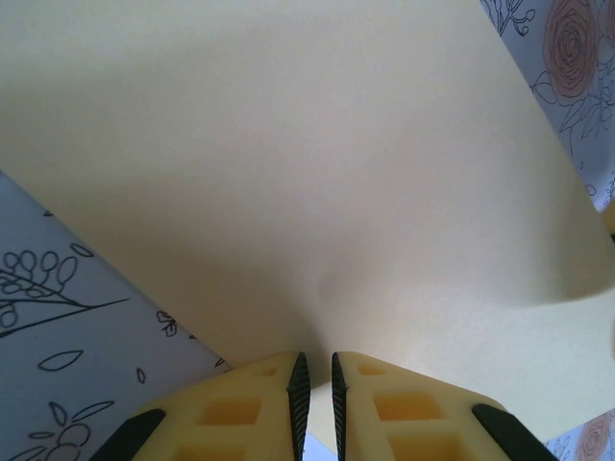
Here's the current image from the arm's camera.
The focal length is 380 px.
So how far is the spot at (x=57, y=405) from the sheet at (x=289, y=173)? That's roughly 6.4 centimetres.
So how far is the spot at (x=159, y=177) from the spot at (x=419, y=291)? That's roughly 7.7 centimetres.
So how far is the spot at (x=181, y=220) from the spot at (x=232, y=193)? That's roughly 1.2 centimetres.
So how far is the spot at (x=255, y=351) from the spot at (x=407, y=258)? That's roughly 4.9 centimetres.
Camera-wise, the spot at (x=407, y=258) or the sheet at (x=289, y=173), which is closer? The sheet at (x=289, y=173), it seems.
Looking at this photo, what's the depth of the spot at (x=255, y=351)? That's 8.8 centimetres.
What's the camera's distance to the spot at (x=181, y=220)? 7.4 centimetres, roughly.
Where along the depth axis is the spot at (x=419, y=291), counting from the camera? I'd say 11.0 centimetres.
